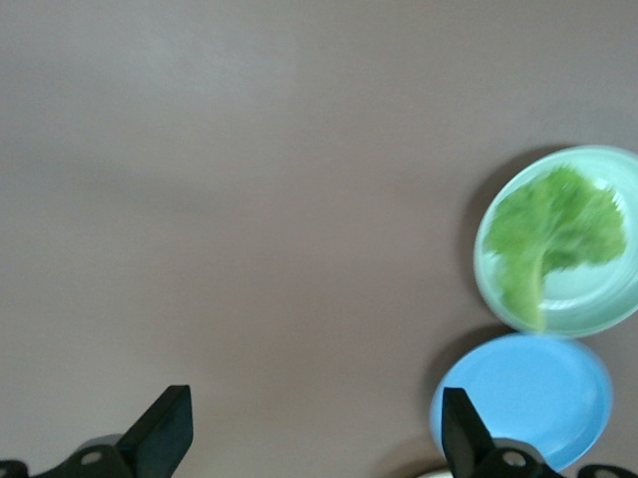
Measure the sideways offset of the pale mint plate seen at (587,299) from the jaws. Use inches.
Answer:
right 10.8 inches
Would the gripper have to move left or right to meet the blue plate seen at (540,390)?
Answer:
right
